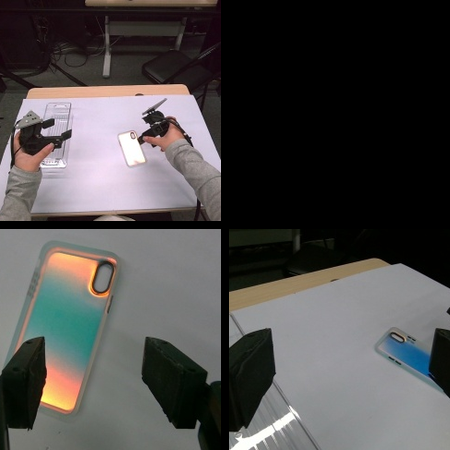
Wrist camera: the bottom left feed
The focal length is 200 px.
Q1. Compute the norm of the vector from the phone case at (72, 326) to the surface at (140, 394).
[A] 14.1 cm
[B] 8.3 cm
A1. B

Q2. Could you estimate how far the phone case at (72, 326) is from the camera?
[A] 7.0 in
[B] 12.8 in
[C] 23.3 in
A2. A

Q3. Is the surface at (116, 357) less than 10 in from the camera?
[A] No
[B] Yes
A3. B

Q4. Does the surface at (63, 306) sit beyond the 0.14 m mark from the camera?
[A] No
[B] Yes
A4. B

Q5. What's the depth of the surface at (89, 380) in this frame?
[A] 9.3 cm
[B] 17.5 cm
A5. B

